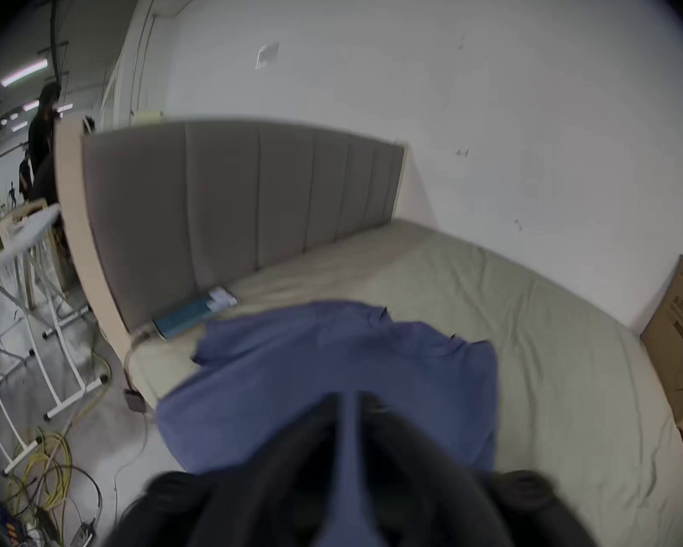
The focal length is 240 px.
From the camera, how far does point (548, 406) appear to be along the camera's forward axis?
277mm

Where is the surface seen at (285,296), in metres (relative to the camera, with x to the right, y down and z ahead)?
(-0.113, 0.045, 0.475)

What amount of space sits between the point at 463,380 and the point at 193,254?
0.512 metres

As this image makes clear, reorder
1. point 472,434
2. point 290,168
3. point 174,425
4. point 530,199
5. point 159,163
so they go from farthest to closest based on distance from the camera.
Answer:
point 530,199 → point 290,168 → point 159,163 → point 472,434 → point 174,425

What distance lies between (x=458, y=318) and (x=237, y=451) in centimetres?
47.3

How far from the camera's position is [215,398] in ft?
0.829

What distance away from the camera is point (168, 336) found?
32.4cm

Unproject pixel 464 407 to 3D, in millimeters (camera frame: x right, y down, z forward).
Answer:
(180, 192, 286)

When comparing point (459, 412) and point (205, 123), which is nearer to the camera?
point (459, 412)

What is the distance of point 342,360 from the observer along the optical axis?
1.130 ft

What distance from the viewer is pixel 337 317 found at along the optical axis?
42.3 centimetres

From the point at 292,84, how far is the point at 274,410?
5.440 feet

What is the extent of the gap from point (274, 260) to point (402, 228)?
0.608 m

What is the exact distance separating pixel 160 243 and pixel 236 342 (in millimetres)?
207

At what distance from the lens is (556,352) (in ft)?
1.322

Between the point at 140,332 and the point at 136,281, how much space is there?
0.303 ft

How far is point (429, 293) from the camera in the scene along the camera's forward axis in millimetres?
553

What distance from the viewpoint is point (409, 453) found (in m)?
0.058

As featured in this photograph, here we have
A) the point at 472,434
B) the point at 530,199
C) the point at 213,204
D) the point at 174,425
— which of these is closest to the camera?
the point at 174,425

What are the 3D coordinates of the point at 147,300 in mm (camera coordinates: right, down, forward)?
(-334, 38, 329)

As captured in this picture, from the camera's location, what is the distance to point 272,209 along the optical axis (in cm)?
51.5

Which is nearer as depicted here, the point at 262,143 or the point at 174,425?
the point at 174,425

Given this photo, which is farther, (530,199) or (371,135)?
(371,135)
